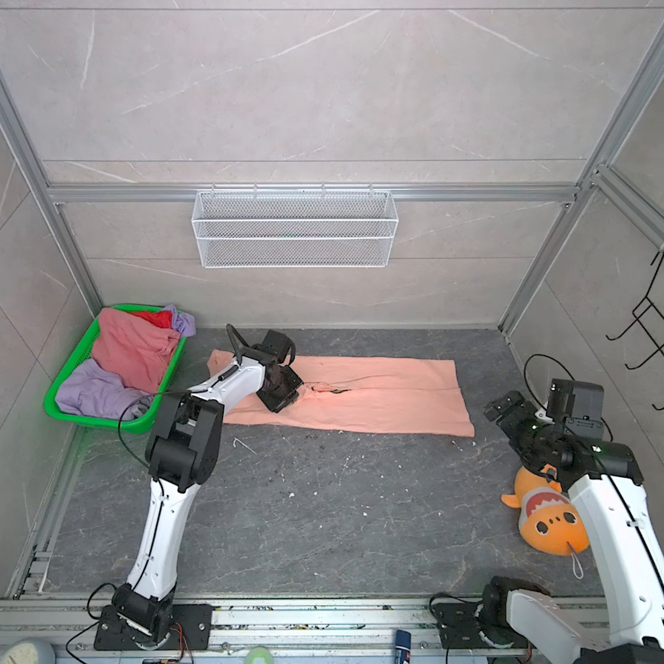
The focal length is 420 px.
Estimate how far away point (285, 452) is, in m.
0.980
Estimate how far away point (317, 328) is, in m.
1.232
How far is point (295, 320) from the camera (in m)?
1.250
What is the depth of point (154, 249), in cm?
106.4
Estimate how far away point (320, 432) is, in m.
1.012
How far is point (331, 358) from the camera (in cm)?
117.8
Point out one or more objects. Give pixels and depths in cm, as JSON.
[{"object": "lavender purple t-shirt", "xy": [93, 390], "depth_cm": 100.3}, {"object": "dusty rose t-shirt", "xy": [141, 349], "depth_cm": 106.0}, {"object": "red t-shirt", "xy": [161, 319], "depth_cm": 108.2}]
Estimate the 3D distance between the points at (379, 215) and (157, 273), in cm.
59.5
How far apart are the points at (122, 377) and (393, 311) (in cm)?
76.8
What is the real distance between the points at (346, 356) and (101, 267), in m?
0.701
